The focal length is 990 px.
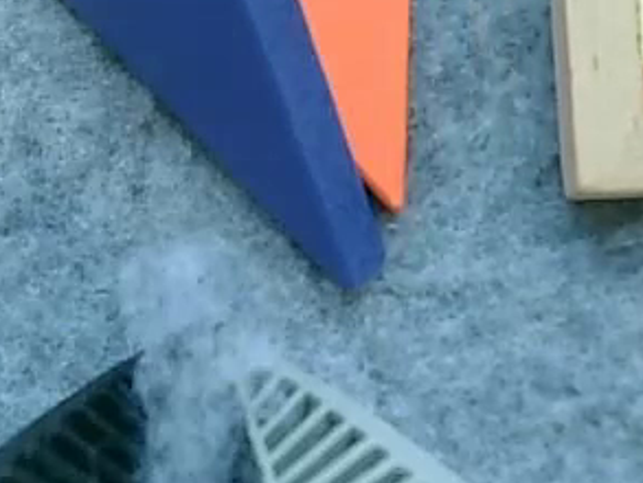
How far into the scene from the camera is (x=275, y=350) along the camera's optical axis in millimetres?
137

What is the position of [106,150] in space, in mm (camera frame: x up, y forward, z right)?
(13, 140, -31)

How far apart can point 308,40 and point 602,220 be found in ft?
0.163

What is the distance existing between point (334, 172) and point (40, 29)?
0.051m

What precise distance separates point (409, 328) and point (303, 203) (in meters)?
0.025

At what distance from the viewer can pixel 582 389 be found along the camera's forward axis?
13.6cm

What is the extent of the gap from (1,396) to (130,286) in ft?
0.079

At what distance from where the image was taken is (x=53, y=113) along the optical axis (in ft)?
0.461

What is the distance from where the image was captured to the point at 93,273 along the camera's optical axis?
139mm

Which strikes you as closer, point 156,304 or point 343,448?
point 343,448

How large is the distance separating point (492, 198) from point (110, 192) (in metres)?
0.054

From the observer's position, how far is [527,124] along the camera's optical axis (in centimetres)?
13.8

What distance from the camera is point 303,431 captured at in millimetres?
110

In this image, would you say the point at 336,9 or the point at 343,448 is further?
the point at 336,9

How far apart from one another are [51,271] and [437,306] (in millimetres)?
54

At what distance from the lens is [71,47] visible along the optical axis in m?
0.141

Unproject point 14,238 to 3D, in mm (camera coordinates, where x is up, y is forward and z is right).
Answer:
(0, 140, -44)

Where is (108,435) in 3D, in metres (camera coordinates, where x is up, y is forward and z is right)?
(-0.022, 0.113, -0.024)

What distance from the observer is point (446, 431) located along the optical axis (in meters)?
0.136

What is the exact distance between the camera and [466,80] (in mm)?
139

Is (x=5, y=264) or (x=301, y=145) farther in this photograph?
(x=5, y=264)
